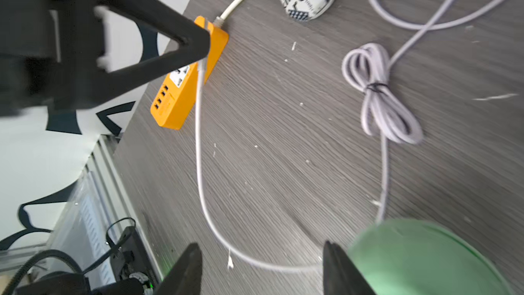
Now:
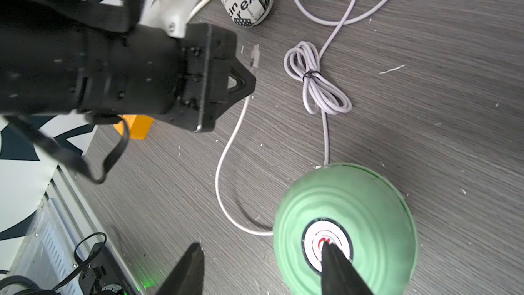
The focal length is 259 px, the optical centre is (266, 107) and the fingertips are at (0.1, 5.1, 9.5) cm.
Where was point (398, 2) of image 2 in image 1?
[515, 7]
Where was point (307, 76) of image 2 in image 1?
[371, 89]
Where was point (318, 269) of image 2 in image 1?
out of view
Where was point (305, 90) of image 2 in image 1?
[366, 105]
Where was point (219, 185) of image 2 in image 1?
[254, 196]
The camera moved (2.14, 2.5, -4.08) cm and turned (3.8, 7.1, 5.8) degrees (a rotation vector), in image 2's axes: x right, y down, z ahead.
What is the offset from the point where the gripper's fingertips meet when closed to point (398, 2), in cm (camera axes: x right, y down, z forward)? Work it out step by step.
Match in image 1: (515, 7)
Lens distortion: small
Corrected for the turn = (515, 7) rotated by (-3.8, -7.1, -5.8) degrees = (446, 15)
Disparity in x = 446 - 398 = 48 px
Pixels from centre = 446 - 266 = 180 px
Depth = (focal length * move right - pixels from centre * move ahead) / disparity = (259 * 2.14 - 180 * (-4.08)) / 48 = (554.26 - (-734.4)) / 48 = 1288.66 / 48 = 26.8 cm
Right of the camera: about 13.7 cm
Down from the camera: about -10.2 cm
From the fingertips = (right, down, depth) - fingertips = (13.7, -10.2, 26.8) - (0.1, 5.1, 9.5) = (13.6, -15.3, 17.3) cm
Is that point where the fingertips would close? no
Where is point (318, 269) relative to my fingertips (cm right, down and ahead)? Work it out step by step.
Match in image 1: out of view, so can't triangulate
Depth by eye: about 14.4 cm
Right of the camera: about 2.9 cm
Down from the camera: about 8.4 cm
From the fingertips = (right, down, depth) - fingertips = (2.9, 8.4, 14.4) - (0.1, 5.1, 9.5) = (2.8, 3.3, 4.9) cm
Is that point where the fingertips would close? no
